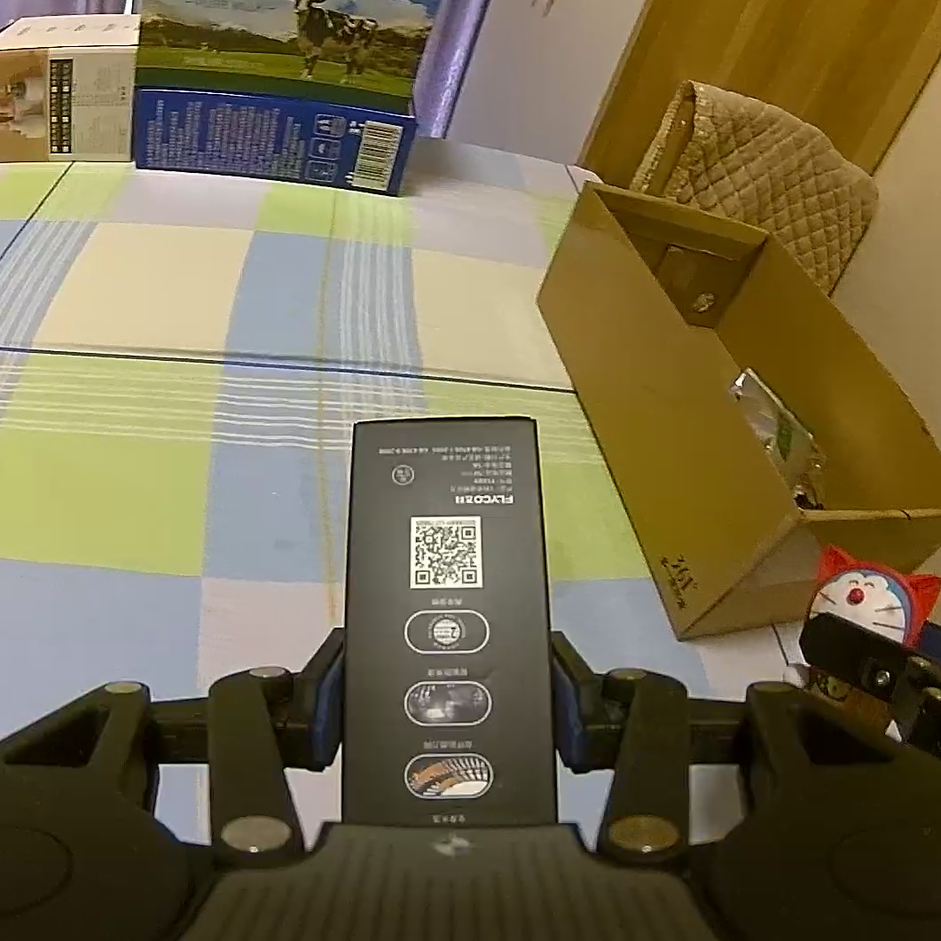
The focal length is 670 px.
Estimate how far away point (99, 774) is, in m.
0.066
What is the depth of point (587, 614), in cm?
39.1
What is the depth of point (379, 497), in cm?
14.4
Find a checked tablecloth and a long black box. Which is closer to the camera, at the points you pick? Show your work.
Checked tablecloth: at (115, 473), depth ≈ 36.1 cm
Long black box: at (448, 597), depth ≈ 13.4 cm
Compare the depths: 13.4 < 36.1
Closer: long black box
